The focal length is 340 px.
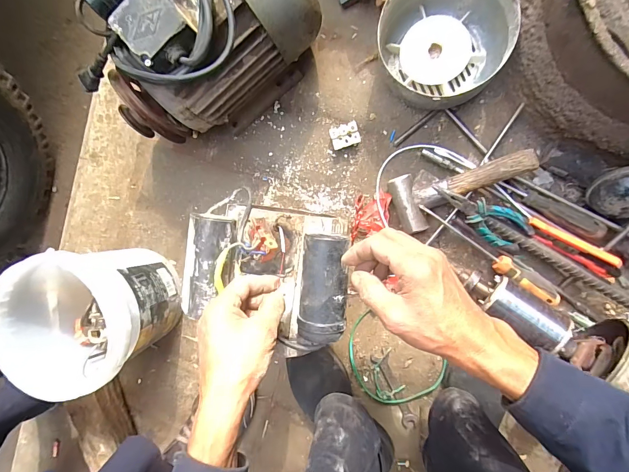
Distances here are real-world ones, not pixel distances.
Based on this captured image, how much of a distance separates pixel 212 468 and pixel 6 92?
84.1 centimetres

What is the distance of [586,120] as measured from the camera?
447 mm

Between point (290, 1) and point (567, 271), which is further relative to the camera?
point (567, 271)

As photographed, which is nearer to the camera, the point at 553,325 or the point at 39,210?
the point at 553,325

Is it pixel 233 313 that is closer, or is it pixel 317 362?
pixel 233 313

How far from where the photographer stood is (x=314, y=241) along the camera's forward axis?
1.205ft

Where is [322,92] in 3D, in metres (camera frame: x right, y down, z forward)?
(0.013, -0.239, 0.561)

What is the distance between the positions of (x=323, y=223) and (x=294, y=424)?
41.7cm

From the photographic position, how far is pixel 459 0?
19.64 inches

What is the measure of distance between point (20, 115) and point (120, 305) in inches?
22.76

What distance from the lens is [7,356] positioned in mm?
484

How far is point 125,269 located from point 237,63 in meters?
0.34

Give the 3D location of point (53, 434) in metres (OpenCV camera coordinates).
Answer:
(-0.565, 0.431, 0.728)

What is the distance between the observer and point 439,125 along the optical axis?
54.0cm

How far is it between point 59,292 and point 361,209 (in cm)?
53.9

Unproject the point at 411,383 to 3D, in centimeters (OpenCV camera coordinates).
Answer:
(16.8, 25.6, 58.1)

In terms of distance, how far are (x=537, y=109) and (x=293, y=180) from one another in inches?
14.90

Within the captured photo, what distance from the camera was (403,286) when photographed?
28.6 cm

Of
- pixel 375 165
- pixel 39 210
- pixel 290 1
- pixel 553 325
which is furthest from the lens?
pixel 39 210

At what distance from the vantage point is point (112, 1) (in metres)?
0.39

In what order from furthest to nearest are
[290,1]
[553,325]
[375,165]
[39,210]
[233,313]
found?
[39,210] → [375,165] → [553,325] → [290,1] → [233,313]

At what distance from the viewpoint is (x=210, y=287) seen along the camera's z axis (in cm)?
39.1

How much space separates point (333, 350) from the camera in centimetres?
58.9
